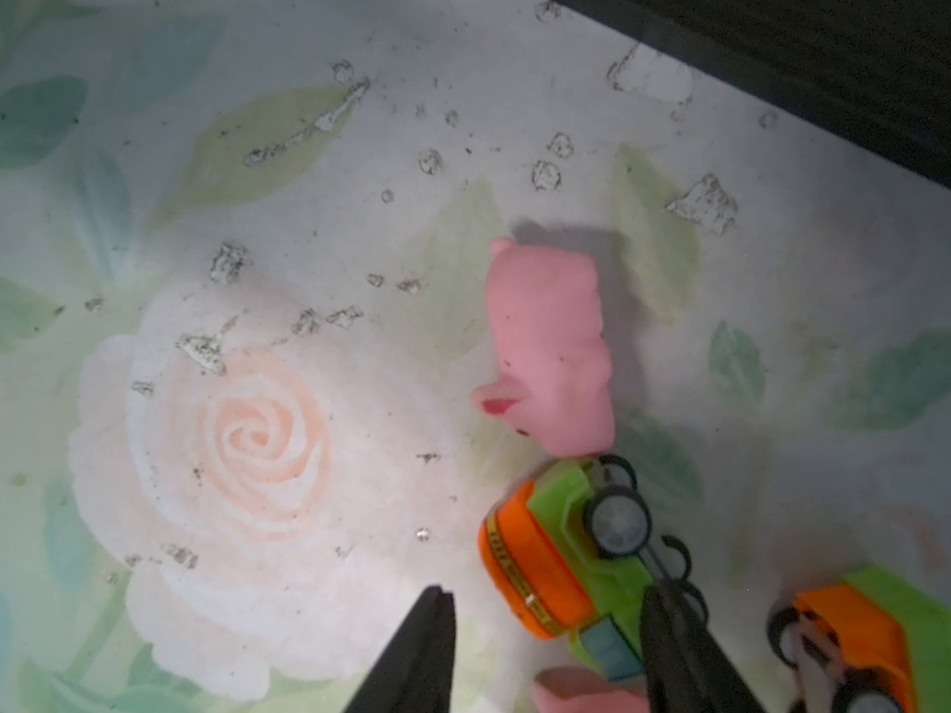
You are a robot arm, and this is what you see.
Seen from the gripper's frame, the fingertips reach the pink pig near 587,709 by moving one centimetre right, four centimetres down and zero centimetres forward.
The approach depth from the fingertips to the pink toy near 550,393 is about three centimetres.
